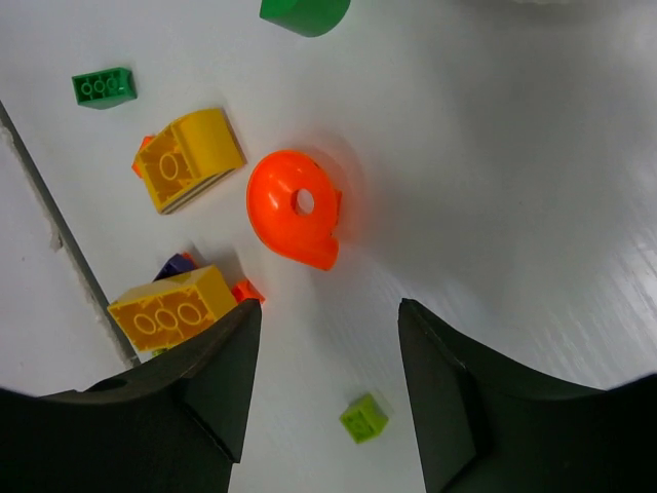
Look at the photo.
Question: How far into the scene is the surface at (592, 105), counting from the camera?
Answer: Roughly 13.3 cm from the viewpoint.

Question: How far into the scene is the surface at (139, 311), counting from the camera?
Answer: Roughly 20.8 cm from the viewpoint.

Question: How far into the scene is the surface at (508, 31), counting from the camera?
Answer: Roughly 14.0 cm from the viewpoint.

Question: How far into the scene is the surface at (375, 204), counting from the camera?
Answer: Roughly 17.7 cm from the viewpoint.

Question: How far into the scene is the surface at (614, 298), counting from the camera?
Answer: Roughly 14.2 cm from the viewpoint.

Question: How far into the scene is the surface at (496, 157), counting from the camera?
Answer: Roughly 15.1 cm from the viewpoint.

Question: Give the depth of the surface at (177, 240) relative to the camera.
Answer: The surface at (177, 240) sits about 24.2 cm away.

